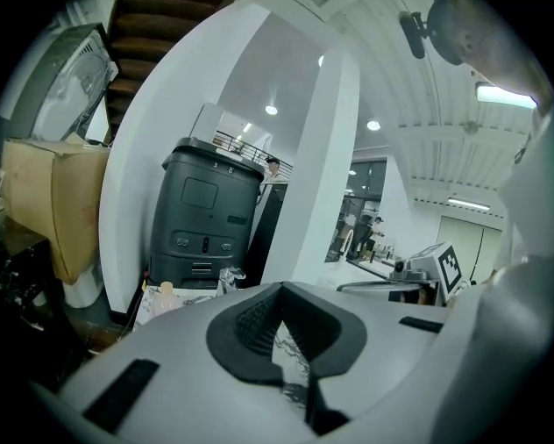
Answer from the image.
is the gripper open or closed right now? the gripper looks open, with a gap between its two black fingers.
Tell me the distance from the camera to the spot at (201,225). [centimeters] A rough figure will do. 61 centimetres
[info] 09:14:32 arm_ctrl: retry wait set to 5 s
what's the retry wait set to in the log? the retry wait is set to 5 s.
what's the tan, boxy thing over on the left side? a cardboard box
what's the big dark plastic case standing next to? a white pillar
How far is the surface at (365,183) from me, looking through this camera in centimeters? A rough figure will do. 500 centimetres
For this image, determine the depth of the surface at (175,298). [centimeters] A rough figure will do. 31 centimetres
